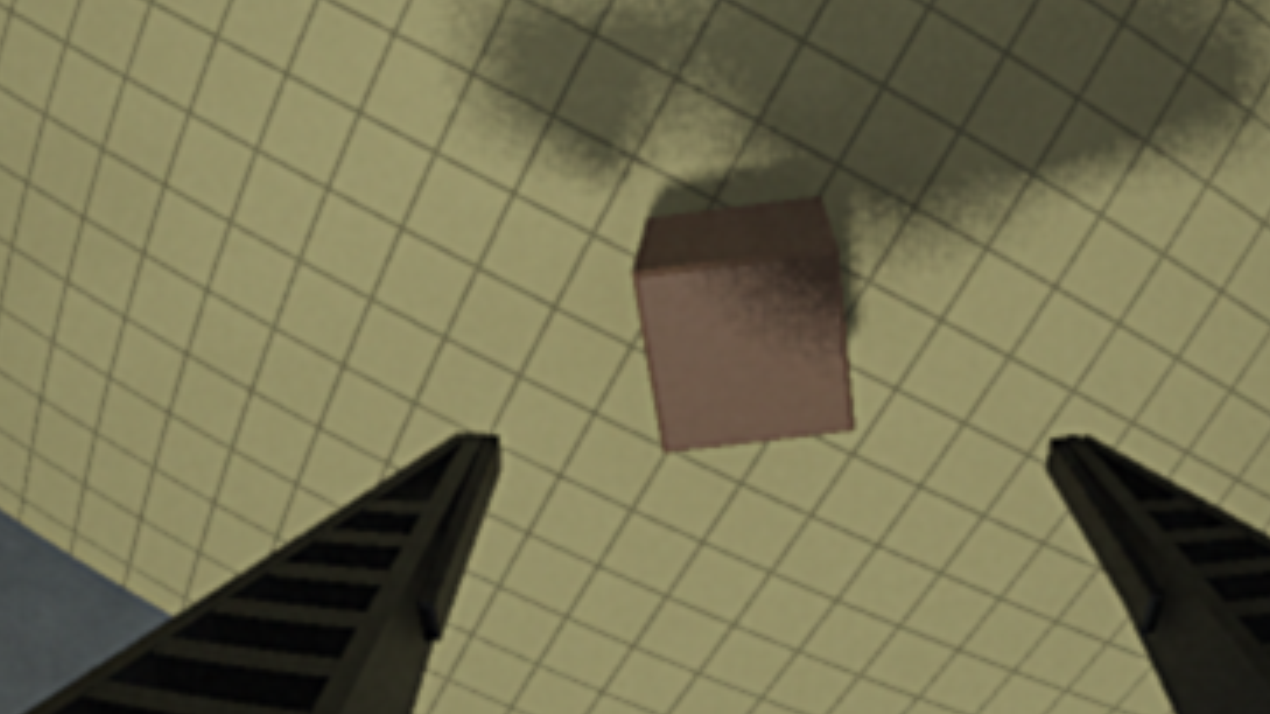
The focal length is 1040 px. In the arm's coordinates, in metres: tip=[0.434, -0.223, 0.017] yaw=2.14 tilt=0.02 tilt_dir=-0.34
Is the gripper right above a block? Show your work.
Block: pixel (743, 323)
Spot straight below the gripper: (766, 321)
Gap right in the picture ≈ -0.004 m
Gap up in the picture ≈ -0.001 m
Picture right, in the arm's axes = (cos(yaw), sin(yaw)) = (cos(2.14), sin(2.14)) = (-0.539, 0.842)
Picture up, in the arm's axes = (-sin(yaw), cos(yaw)) = (-0.842, -0.539)
Move = gap right × picture right + gap up × picture up = -0.004 × (-0.539, 0.842) + (-0.001) × (-0.842, -0.539) = (0.003, -0.003) m
New position = tip + move = (0.434, -0.223) + (0.003, -0.003) = (0.437, -0.226) m
Length of the move = √(0.003² + (-0.003)²) = 0.004 m
Lined up (within 0.02 m)? 0.004 < 0.02, so yes
